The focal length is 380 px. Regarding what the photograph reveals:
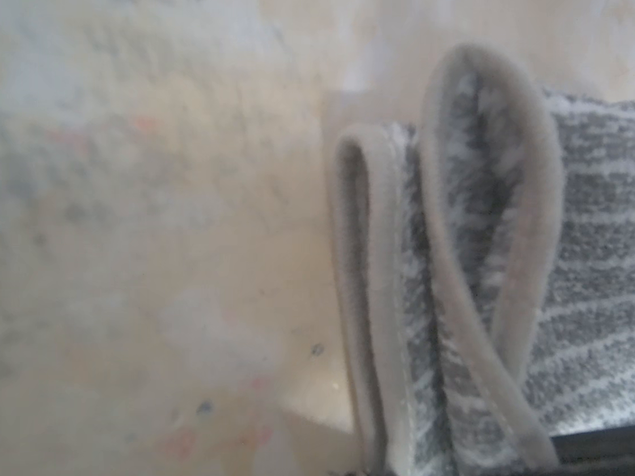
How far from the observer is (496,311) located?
7.9 centimetres

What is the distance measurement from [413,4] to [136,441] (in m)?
0.101

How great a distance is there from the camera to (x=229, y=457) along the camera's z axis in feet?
0.242

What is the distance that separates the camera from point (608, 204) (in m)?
0.099

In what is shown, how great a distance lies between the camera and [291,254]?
78 millimetres

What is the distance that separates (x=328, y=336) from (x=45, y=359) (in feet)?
0.161

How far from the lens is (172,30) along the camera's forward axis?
66 mm

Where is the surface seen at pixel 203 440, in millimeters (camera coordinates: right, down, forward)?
(-21, 35, 71)

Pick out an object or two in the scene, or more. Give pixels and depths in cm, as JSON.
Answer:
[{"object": "fabric", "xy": [614, 261], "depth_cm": 10.3}]

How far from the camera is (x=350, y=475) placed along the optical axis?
8.5 cm

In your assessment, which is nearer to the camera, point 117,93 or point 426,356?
point 117,93

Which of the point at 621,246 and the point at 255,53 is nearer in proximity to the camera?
the point at 255,53

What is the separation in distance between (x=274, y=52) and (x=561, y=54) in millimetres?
103

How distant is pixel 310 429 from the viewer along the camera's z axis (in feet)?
0.269

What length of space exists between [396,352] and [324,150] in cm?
4.3

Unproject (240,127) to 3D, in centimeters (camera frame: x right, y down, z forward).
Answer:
(-1.3, -1.8, 7.2)

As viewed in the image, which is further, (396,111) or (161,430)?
(396,111)

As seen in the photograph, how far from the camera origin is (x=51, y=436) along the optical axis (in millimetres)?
61
